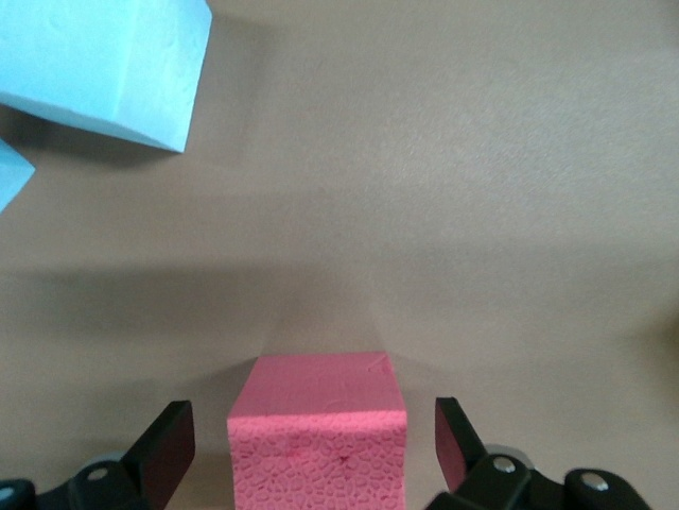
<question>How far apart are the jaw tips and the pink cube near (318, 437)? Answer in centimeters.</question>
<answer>3.5 cm.</answer>
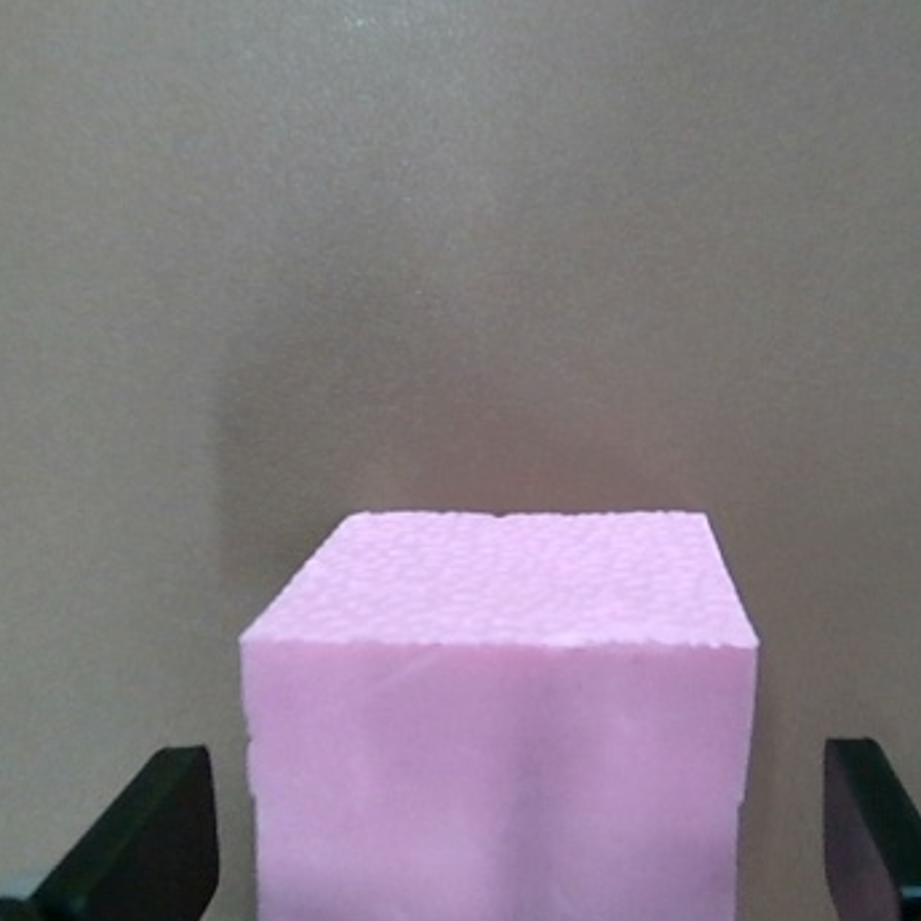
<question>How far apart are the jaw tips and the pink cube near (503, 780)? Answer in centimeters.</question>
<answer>4.3 cm.</answer>
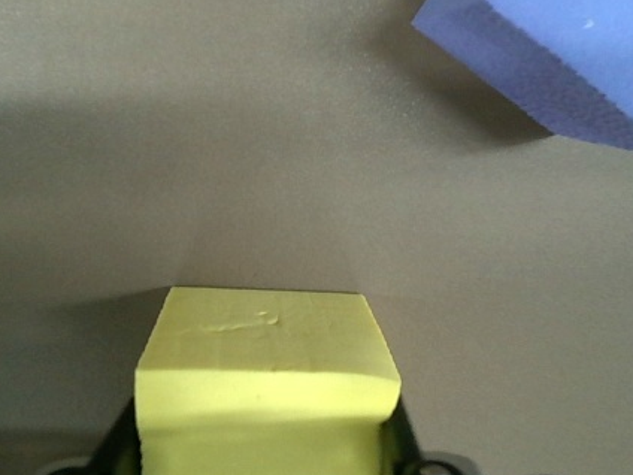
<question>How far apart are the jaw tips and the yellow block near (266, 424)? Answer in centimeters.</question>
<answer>3.1 cm.</answer>
